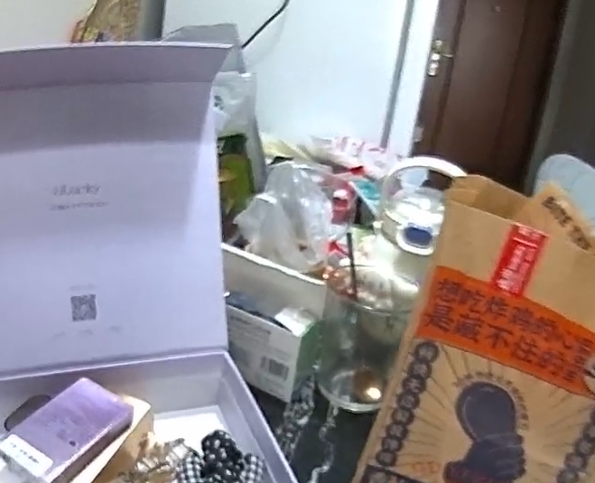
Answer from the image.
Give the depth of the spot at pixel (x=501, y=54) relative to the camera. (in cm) approx. 351.0cm
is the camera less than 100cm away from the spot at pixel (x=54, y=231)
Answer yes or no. yes
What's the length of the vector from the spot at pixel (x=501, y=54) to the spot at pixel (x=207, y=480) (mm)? approx. 3798mm
